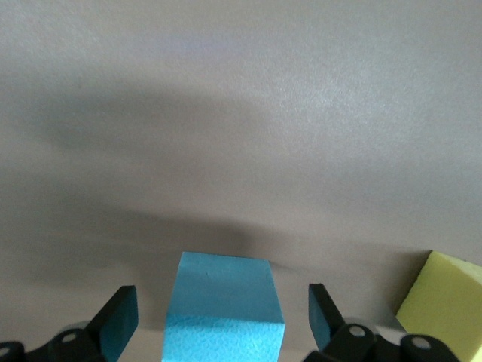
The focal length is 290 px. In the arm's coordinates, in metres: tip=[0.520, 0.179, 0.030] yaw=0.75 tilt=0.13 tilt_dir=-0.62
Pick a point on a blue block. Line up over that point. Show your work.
Blue block: at (224, 316)
Spot straight below the gripper: (223, 288)
Gap right in the picture ~ 0.001 m
Gap up in the picture ~ 0.003 m
Picture right, in the arm's axes = (cos(yaw), sin(yaw)) = (cos(0.75), sin(0.75)) = (0.732, 0.682)
Picture up, in the arm's axes = (-sin(yaw), cos(yaw)) = (-0.682, 0.732)
Move = gap right * picture right + gap up * picture up = 0.001 * (0.732, 0.682) + 0.003 * (-0.682, 0.732) = (-0.001, 0.003) m
New position = tip + move = (0.520, 0.179) + (-0.001, 0.003) = (0.519, 0.182) m
Distance to move = sqrt((-0.001)**2 + 0.003**2) = 0.003 m
Lined up to begin with (within 0.02 m)? 0.003 < 0.02, so yes
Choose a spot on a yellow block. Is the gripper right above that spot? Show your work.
Yellow block: at (440, 308)
Spot straight below the gripper: (223, 288)
Gap right in the picture ~ 0.135 m
Gap up in the picture ~ -0.024 m
Picture right, in the arm's axes = (cos(yaw), sin(yaw)) = (cos(0.75), sin(0.75)) = (0.732, 0.682)
Picture up, in the arm's axes = (-sin(yaw), cos(yaw)) = (-0.682, 0.732)
Move = gap right * picture right + gap up * picture up = 0.135 * (0.732, 0.682) + (-0.024) * (-0.682, 0.732) = (0.115, 0.075) m
New position = tip + move = (0.520, 0.179) + (0.115, 0.075) = (0.635, 0.254) m
Distance to move = sqrt(0.115**2 + 0.075**2) = 0.137 m
Lined up (within 0.02 m)? 0.137 >= 0.02, so no
